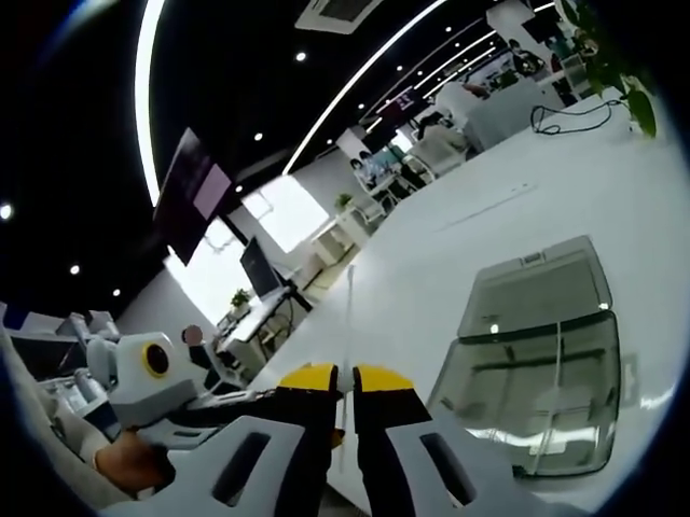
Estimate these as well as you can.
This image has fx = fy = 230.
point (453,313) range from camera: 286 mm.
which nearer point (520,280) vs point (498,409): Point (498,409).
measured depth of point (188,142): 668 mm.
farther from camera (point (287,194) vs point (220,386)): Point (287,194).
estimated 3D distance, point (498,409) to point (188,142): 1128 mm.
